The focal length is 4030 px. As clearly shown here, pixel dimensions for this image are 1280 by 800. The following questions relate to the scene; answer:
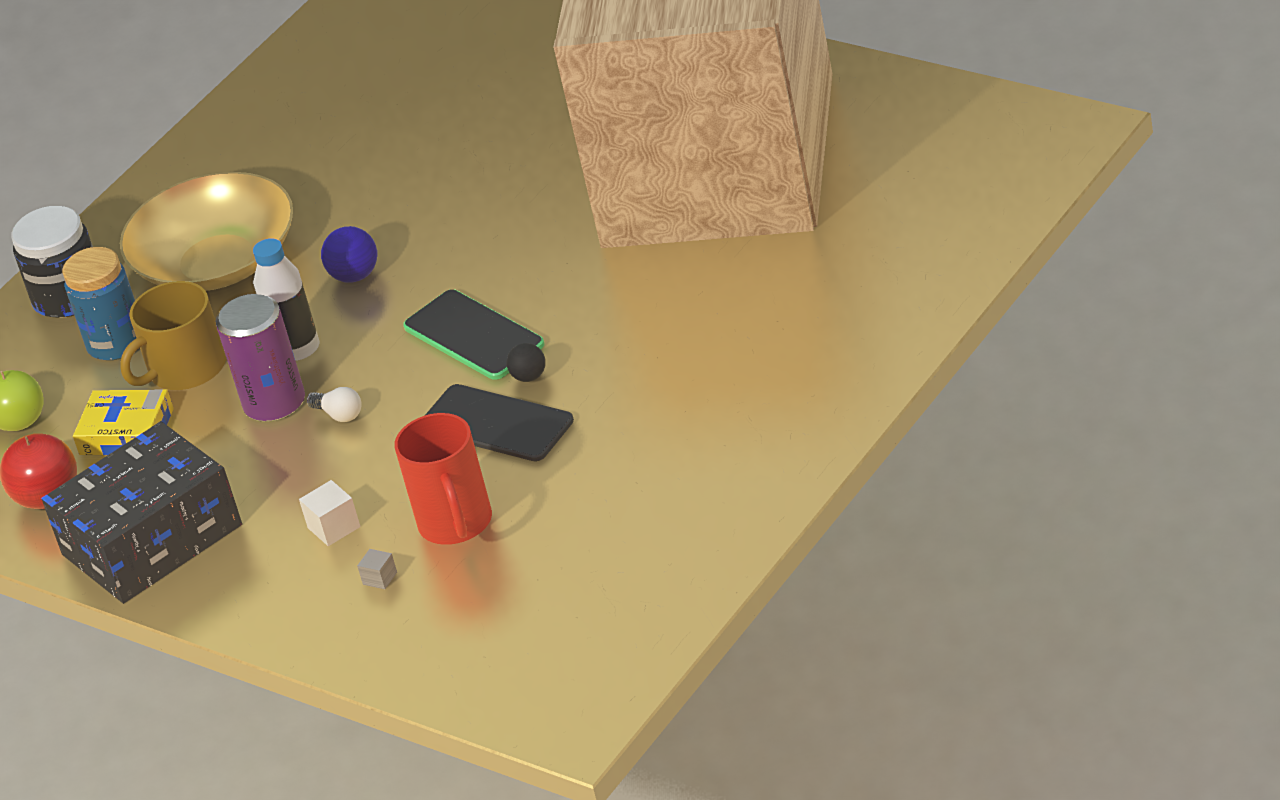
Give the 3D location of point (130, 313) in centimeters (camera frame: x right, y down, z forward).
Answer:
(-52.9, -9.0, 418.0)

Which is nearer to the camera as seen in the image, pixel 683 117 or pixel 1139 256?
pixel 683 117

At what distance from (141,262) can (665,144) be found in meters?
0.60

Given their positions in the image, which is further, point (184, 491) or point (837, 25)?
point (837, 25)

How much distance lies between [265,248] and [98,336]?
0.739 ft

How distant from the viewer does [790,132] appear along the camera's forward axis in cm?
412.8

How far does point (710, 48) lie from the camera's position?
160.18 inches

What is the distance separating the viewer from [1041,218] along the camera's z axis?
4.16 m

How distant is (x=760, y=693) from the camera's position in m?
4.72

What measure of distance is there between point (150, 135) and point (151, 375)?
66.41 inches

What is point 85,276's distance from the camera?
418.9 cm

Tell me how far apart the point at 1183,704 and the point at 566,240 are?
920 millimetres

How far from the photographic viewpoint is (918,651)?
15.505 ft

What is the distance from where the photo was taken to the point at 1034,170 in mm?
4220

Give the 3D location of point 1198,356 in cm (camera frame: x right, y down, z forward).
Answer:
(69.9, -5.4, 503.9)

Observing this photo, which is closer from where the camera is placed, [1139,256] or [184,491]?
[184,491]

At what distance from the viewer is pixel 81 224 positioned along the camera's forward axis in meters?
4.30
